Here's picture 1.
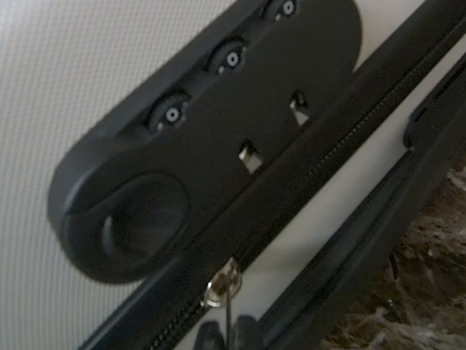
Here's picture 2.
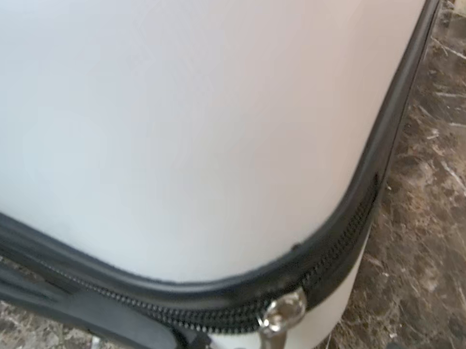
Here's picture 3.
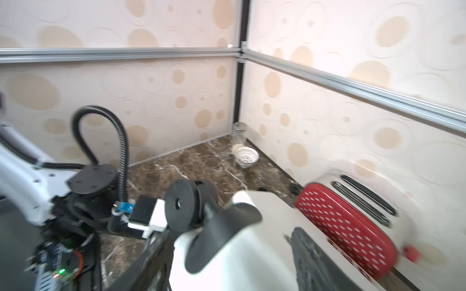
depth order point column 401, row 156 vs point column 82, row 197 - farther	point column 401, row 156
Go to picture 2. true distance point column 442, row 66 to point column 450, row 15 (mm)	163
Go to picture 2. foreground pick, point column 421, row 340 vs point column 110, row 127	point column 110, row 127
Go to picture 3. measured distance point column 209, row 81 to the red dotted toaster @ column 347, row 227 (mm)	755
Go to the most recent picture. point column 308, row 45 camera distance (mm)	563
